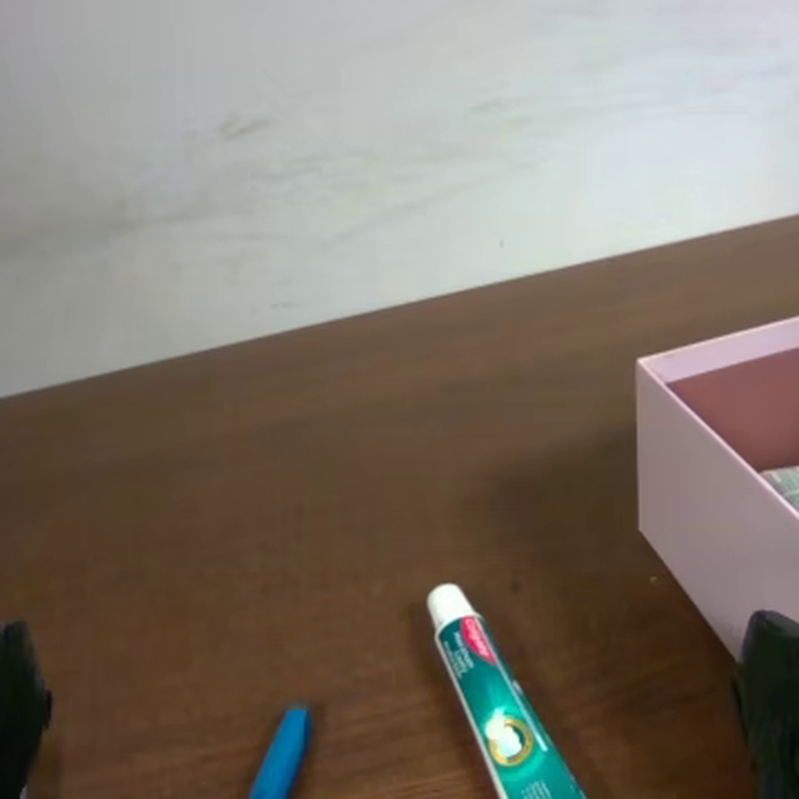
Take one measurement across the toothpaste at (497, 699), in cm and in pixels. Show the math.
Actual size ≈ 2.1 cm
Edge pixels: (468, 716), (518, 687)
Size in pixels = √((518 − 468)² + (716 − 687)²) = 58 px
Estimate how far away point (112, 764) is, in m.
0.29
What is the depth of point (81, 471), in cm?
49.0
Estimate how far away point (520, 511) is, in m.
0.37
